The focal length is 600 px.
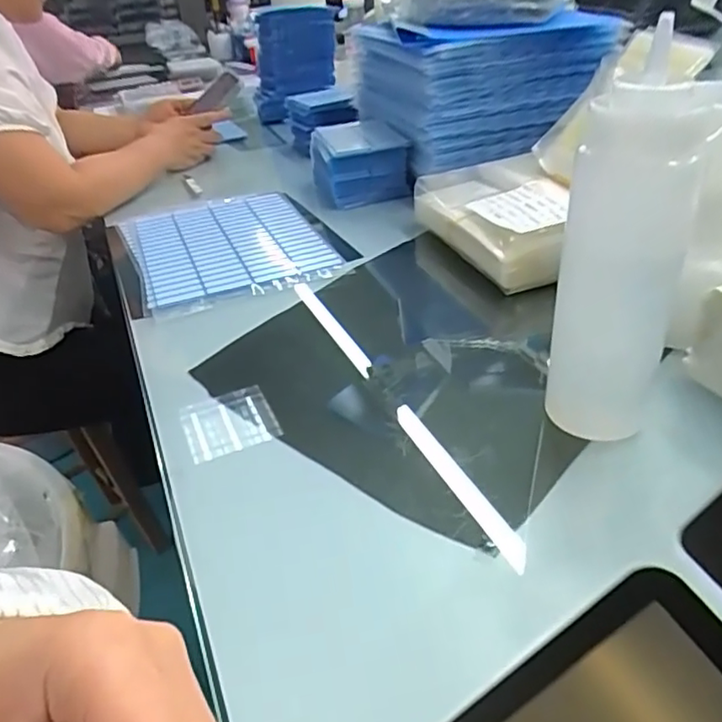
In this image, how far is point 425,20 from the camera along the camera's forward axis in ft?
2.287

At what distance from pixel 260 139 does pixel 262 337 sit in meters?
0.726

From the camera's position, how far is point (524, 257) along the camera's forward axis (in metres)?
0.529

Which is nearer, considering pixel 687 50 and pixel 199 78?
pixel 687 50

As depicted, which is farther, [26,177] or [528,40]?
[26,177]

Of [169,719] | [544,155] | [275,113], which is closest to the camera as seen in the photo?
[169,719]

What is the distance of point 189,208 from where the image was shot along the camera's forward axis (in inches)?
30.08

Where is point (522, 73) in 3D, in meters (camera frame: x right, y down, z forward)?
(0.181, -0.321, 0.667)

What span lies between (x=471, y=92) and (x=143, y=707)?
0.672 m

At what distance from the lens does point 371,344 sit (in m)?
1.736

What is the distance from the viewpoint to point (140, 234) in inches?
30.66

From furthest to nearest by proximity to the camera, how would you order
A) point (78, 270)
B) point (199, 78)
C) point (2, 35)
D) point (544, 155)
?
point (199, 78)
point (78, 270)
point (2, 35)
point (544, 155)

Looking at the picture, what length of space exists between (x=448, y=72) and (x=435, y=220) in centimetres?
15.6

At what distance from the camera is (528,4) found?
2.106 ft

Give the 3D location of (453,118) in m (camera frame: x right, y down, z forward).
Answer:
(0.105, -0.275, 0.677)

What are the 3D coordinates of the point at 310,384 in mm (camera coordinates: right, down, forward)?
(-163, 77, 1917)

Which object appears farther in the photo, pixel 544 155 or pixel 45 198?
pixel 45 198

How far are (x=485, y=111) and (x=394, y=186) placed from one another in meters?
0.139

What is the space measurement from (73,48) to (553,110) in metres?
1.382

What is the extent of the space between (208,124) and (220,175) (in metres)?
0.079

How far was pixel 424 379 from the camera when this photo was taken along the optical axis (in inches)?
69.98

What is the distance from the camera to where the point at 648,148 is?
0.289 m

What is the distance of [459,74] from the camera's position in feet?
2.114
